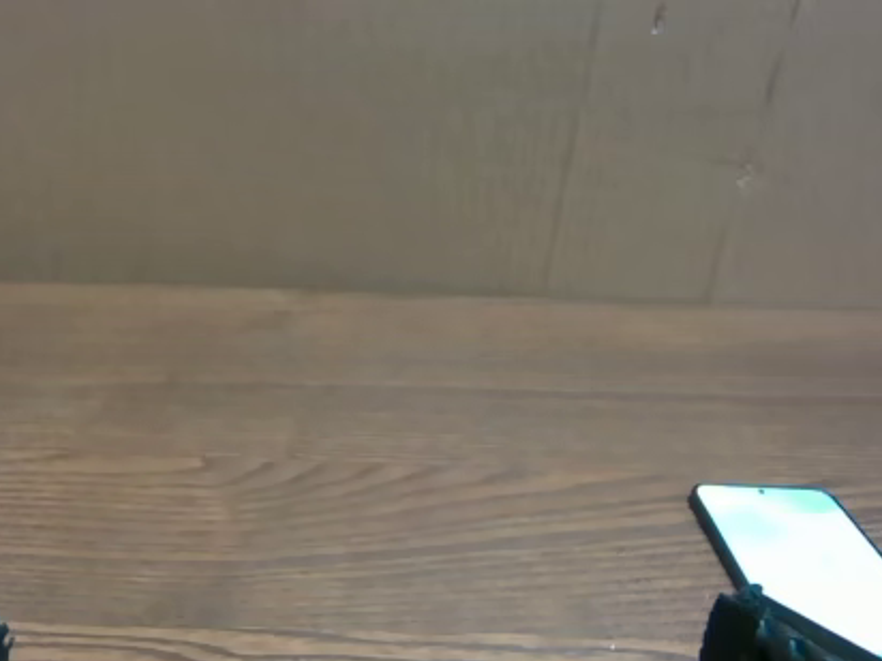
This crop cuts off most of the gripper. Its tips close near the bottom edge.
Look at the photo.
sideways offset the phone vs gripper
Answer: 221 mm right, roughly.
What is the forward (approach-axis) distance from the jaw tips to the phone?
Answer: 200 mm more.
